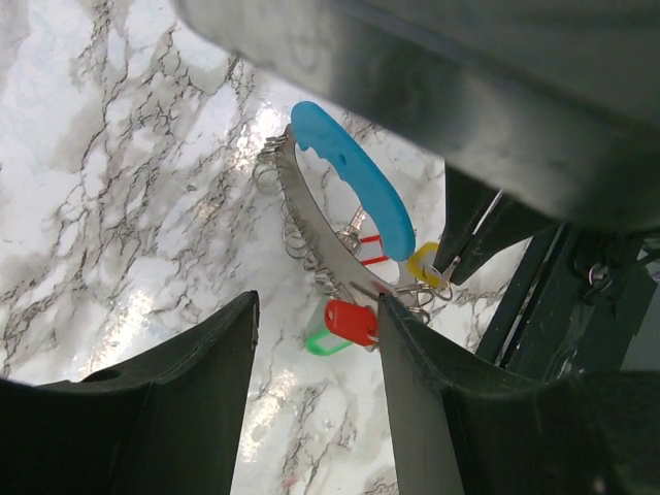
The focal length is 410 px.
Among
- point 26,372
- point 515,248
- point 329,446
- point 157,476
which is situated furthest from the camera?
point 515,248

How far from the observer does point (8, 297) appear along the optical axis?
0.838ft

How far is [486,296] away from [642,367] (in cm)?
20.9

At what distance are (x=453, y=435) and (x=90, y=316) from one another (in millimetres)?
279

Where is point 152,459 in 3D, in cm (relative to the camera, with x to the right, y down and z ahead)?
(-2.9, 3.4, 6.5)

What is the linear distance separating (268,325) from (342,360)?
0.07 meters

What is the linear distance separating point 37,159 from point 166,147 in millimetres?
81

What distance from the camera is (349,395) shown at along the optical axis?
321mm

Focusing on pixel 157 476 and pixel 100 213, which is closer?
pixel 157 476

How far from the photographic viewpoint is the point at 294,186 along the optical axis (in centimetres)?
31.4

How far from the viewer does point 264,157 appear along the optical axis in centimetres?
31.3

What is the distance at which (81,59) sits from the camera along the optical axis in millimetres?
278

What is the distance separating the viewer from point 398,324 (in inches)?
4.39

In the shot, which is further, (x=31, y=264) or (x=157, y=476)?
(x=31, y=264)

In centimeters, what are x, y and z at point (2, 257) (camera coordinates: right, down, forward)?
(-21.2, 0.3, 25.6)

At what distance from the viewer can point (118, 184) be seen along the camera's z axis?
0.918 feet

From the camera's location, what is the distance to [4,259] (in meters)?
0.26
